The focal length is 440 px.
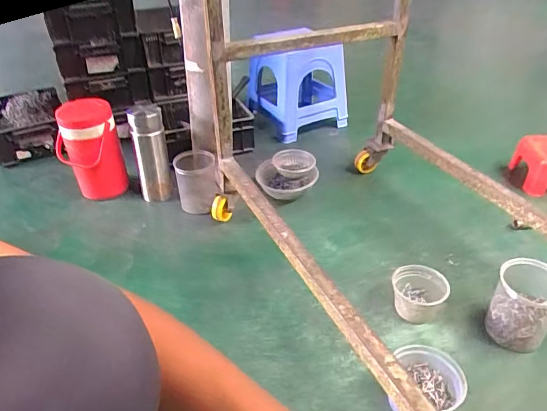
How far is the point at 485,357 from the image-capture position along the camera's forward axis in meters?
0.783

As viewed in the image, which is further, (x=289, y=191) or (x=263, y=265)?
(x=289, y=191)

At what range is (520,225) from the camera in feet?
3.506

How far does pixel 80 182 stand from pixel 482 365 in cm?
104.1

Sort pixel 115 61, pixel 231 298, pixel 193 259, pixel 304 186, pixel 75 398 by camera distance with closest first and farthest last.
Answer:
pixel 75 398 < pixel 231 298 < pixel 193 259 < pixel 304 186 < pixel 115 61

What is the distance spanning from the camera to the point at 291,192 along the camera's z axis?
1161 mm

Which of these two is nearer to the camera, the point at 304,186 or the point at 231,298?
the point at 231,298

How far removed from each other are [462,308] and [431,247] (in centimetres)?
19.2

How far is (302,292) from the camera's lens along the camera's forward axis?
3.038 ft

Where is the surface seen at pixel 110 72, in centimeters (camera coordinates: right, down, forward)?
(-49.0, -40.1, 132.1)

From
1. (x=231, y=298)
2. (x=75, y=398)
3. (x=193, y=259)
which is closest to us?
(x=75, y=398)

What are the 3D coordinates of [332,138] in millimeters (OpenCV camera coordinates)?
(202, -229, 1493)

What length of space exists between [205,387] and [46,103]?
1378 millimetres

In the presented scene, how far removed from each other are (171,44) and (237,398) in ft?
4.159

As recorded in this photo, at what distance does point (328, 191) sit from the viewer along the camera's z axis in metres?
1.242

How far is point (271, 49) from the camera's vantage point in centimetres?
94.6

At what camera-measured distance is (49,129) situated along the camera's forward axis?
4.323 ft

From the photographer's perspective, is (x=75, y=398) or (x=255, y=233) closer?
(x=75, y=398)

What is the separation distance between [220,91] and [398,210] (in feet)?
1.862

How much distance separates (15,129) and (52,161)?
0.514 feet

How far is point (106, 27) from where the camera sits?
1.236m

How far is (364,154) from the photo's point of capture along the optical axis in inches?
50.06

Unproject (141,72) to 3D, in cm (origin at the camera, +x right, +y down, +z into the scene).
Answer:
(-43.8, -43.8, 145.1)
